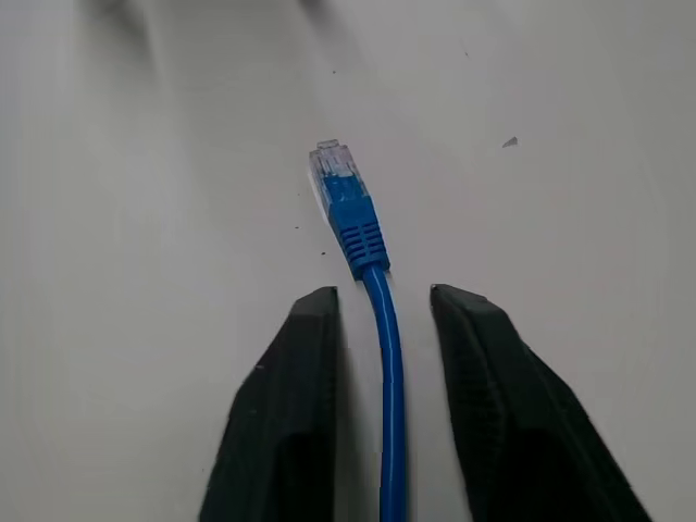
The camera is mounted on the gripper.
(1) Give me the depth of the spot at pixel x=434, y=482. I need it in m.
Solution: 0.086
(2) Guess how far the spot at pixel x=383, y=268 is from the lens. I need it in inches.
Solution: 4.2
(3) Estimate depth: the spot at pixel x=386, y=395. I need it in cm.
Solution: 8.4
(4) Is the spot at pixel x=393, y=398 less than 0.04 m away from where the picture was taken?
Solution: no
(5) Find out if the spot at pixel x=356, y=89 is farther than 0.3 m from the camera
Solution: no
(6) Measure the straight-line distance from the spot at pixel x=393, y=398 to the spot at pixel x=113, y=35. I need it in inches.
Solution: 6.2
